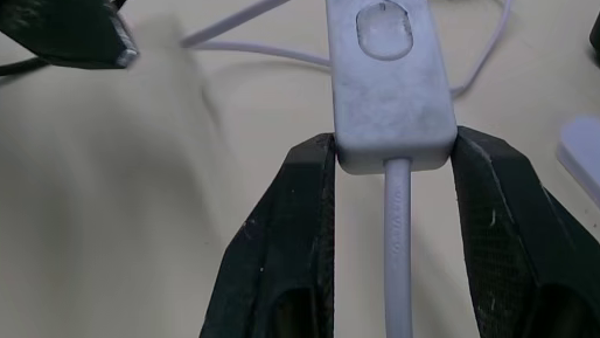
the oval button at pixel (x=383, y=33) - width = 12 mm
